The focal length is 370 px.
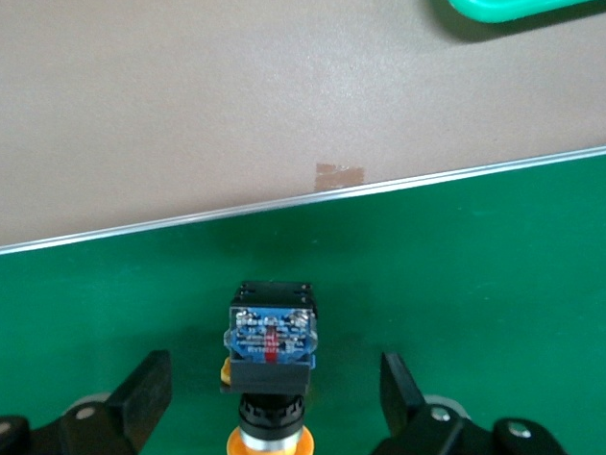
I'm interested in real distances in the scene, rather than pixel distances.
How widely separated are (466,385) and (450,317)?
3.5 centimetres

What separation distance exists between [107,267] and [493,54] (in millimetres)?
234

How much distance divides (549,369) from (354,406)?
3.63 inches

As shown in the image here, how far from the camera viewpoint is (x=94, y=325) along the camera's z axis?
17.5 centimetres

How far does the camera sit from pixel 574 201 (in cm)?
15.6

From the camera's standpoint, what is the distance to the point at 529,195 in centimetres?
15.6

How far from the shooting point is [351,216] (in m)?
0.160

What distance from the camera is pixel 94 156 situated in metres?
0.231

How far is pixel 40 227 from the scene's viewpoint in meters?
0.242

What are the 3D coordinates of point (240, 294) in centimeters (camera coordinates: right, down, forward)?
(-2.2, 2.4, 13.2)

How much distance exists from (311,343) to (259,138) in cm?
14.0

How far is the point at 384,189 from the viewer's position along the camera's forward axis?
0.159m

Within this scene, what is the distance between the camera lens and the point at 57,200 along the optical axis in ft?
0.781

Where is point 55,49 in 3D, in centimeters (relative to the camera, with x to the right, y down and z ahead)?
(-14.7, -10.6, 22.0)

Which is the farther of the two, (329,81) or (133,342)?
(329,81)

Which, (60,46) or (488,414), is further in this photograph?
(60,46)

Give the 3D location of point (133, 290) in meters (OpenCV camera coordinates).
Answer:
(-0.078, 0.029, 0.170)

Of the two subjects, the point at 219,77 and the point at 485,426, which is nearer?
the point at 485,426

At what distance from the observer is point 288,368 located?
0.416 ft

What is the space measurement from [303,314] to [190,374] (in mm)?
87

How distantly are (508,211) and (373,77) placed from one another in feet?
0.361
